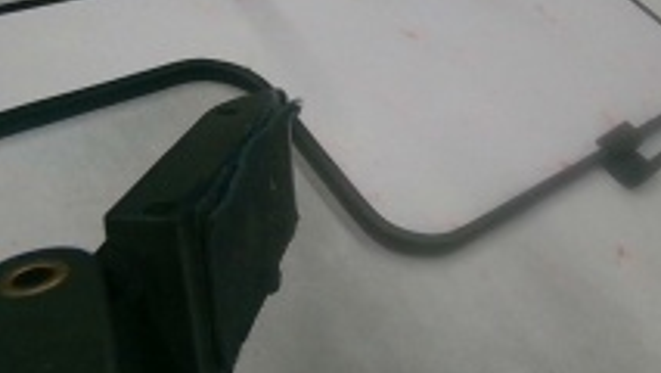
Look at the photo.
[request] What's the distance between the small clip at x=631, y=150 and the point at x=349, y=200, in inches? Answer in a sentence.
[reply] That's roughly 3.5 inches.
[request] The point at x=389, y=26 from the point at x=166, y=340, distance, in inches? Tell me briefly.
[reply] About 6.4 inches, straight-line.
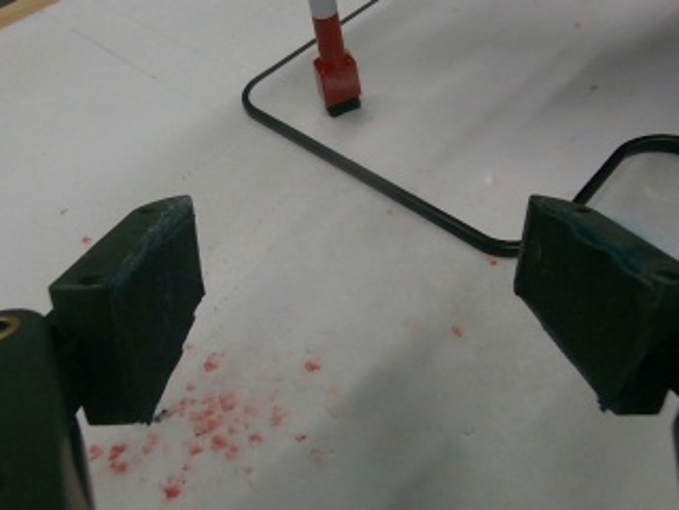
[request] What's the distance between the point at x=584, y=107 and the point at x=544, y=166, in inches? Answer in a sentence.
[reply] That's roughly 1.6 inches.
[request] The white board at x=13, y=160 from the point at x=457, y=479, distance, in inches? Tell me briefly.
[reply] About 9.4 inches, straight-line.
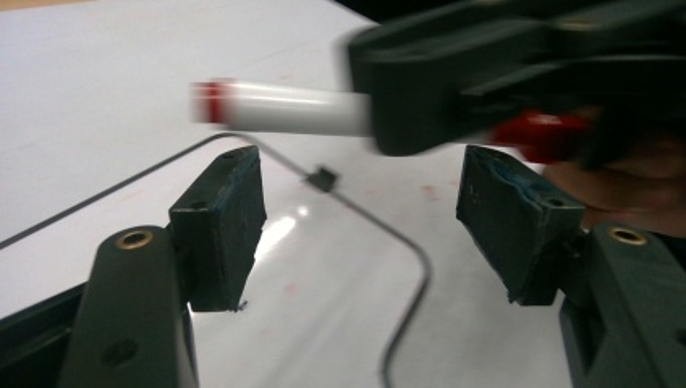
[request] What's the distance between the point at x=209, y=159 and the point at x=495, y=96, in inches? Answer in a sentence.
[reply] That's roughly 7.0 inches.
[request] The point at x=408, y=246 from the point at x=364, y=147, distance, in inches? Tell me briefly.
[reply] About 3.7 inches, straight-line.
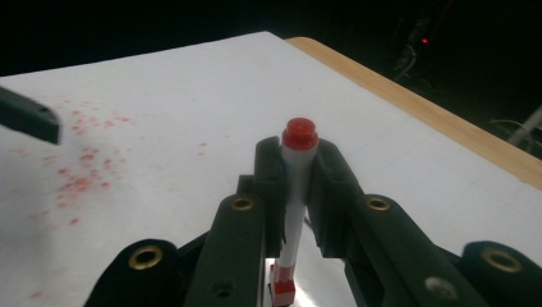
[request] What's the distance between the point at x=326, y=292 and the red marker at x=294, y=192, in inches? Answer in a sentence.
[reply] That's roughly 4.0 inches.
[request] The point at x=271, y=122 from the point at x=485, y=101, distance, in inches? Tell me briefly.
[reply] About 63.1 inches, straight-line.
